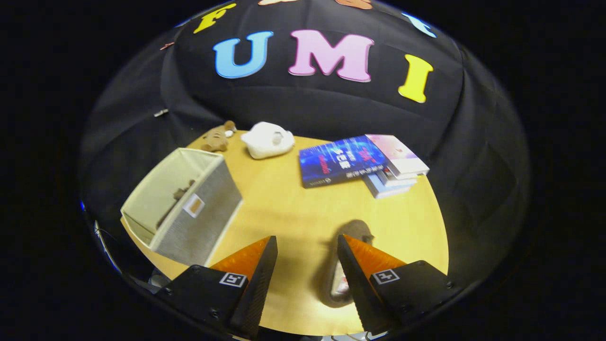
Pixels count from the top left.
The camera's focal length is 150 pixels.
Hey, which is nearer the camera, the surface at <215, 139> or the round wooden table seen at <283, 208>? the round wooden table seen at <283, 208>
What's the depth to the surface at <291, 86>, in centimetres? 59.2 centimetres
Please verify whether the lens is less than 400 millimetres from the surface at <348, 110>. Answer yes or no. no
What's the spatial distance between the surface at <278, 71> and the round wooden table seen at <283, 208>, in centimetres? 65.8 centimetres
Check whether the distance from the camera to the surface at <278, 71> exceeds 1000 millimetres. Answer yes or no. no
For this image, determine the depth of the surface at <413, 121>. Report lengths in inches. 23.9 inches
